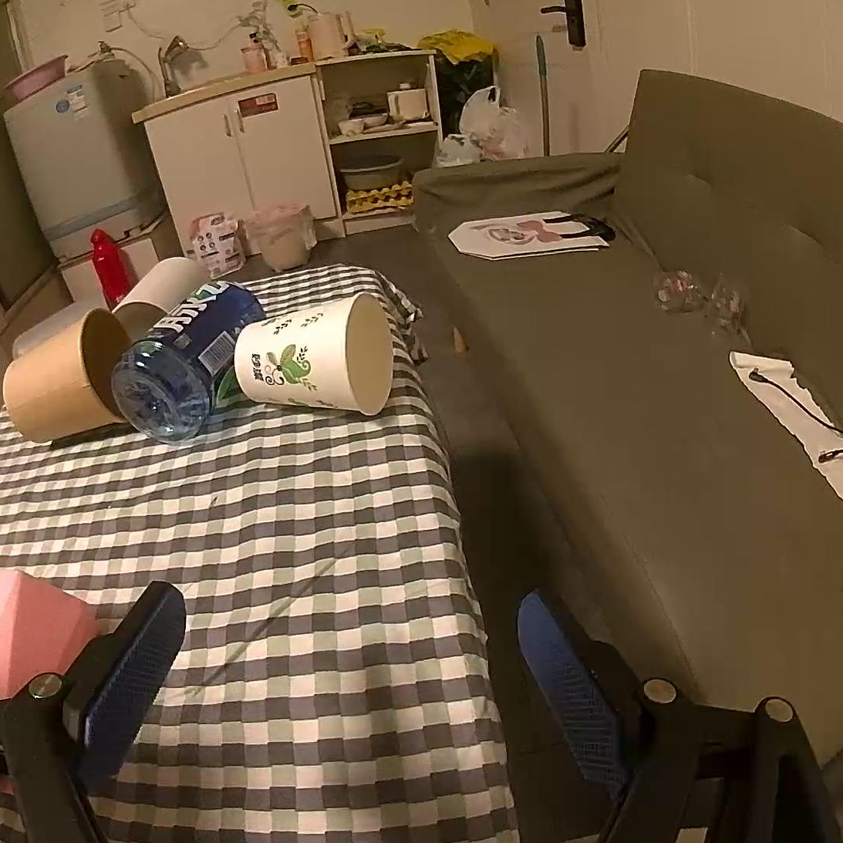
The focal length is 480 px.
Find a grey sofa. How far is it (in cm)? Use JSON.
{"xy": [702, 405], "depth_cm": 51.9}
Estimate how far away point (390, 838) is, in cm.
12.7
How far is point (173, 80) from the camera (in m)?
1.547
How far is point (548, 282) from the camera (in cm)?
77.7
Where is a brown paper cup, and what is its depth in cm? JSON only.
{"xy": [65, 386], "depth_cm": 27.4}
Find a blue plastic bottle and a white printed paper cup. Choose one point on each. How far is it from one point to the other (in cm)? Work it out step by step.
Blue plastic bottle: pixel (185, 362), depth ≈ 26.7 cm
White printed paper cup: pixel (312, 366), depth ≈ 25.4 cm
Difference across the image ≈ 7.8 cm
Depth difference = 26.7 - 25.4 = 1.3 cm
Total distance = √(difference across the image² + depth difference²) = √(7.8² + 1.3²) = 7.9 cm
